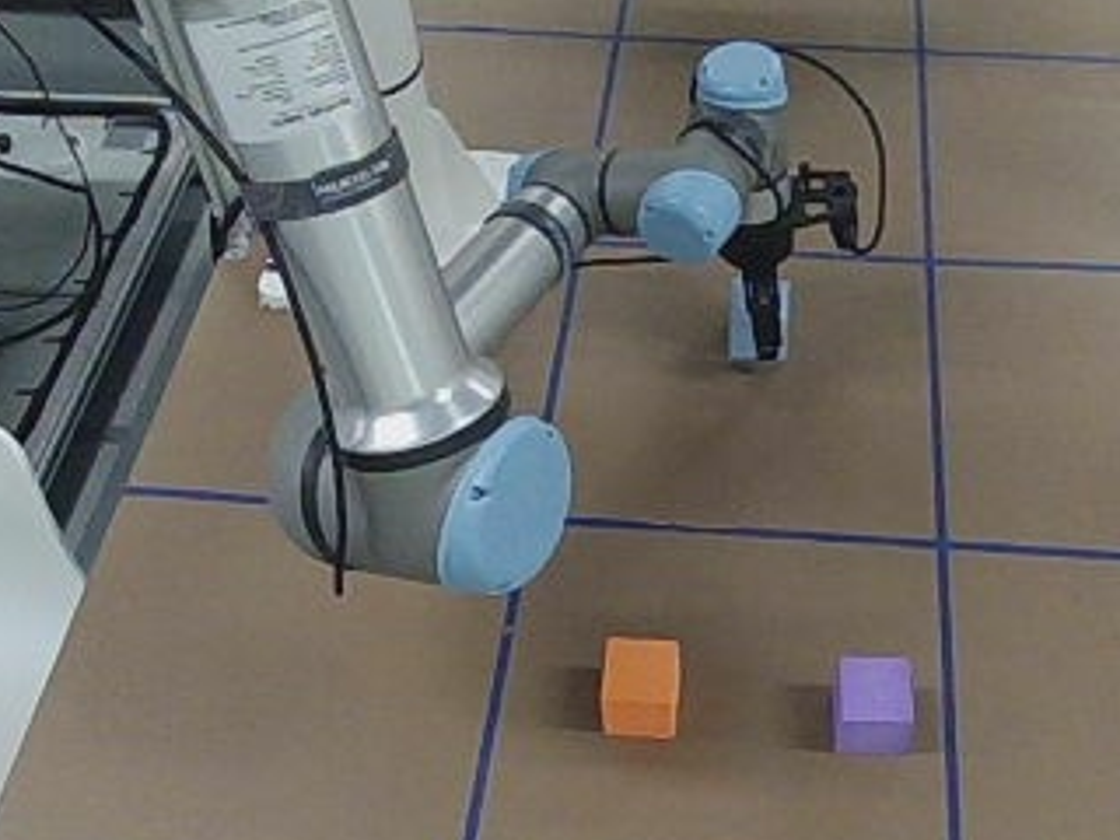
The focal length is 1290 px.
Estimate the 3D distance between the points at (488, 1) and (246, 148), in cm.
119.1
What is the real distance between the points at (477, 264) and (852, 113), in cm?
77.0
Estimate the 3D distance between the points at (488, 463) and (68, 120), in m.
2.433
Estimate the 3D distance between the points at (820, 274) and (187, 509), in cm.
71.4
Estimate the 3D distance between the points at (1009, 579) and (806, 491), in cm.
21.2
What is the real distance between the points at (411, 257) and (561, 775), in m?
0.506
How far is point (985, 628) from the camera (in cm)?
117.7
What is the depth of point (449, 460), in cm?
77.9
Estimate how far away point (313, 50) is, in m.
0.656
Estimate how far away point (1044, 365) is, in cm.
136.6
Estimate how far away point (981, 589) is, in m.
1.204
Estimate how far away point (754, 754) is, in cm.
110.4
